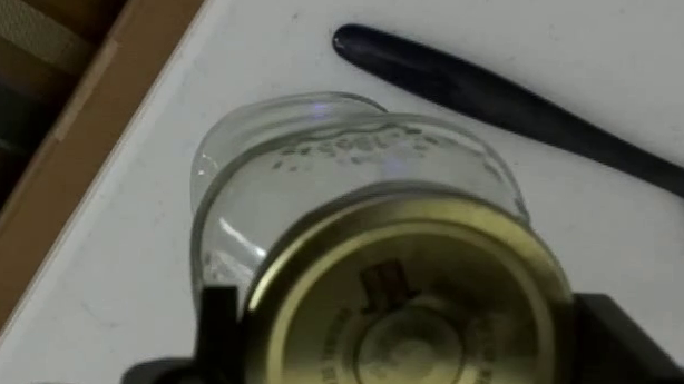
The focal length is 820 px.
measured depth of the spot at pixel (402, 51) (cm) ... 31.1
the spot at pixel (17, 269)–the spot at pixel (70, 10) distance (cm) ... 11.7
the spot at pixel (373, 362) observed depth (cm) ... 15.1
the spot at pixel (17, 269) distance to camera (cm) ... 34.8
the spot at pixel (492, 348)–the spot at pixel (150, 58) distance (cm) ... 22.9
